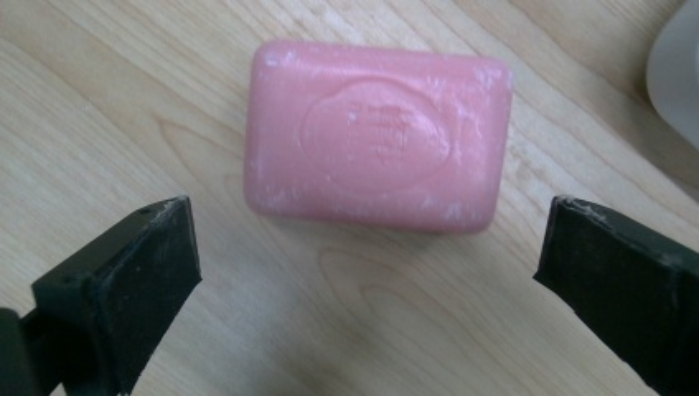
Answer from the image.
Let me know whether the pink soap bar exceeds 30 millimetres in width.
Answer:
Yes.
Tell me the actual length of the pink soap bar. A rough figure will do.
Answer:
Approx. 72 millimetres.
